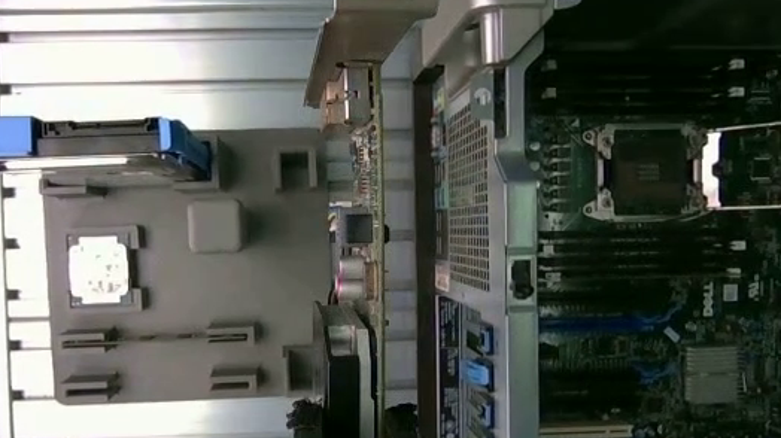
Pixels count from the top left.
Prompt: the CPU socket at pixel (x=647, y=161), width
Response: 8 centimeters

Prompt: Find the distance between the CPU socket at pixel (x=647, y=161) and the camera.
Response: About 45 centimeters from the camera.

